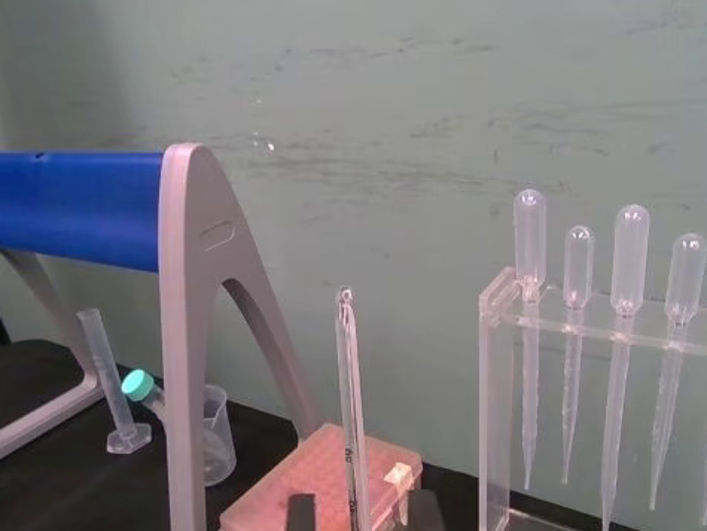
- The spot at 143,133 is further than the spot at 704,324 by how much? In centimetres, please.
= 63.1
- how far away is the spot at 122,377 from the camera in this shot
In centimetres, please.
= 70.3
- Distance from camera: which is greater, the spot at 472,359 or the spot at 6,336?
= spot at 6,336
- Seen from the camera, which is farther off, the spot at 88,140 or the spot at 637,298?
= spot at 88,140
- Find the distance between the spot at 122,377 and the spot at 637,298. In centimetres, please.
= 60.5
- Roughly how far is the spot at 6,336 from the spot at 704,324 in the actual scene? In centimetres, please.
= 139.4
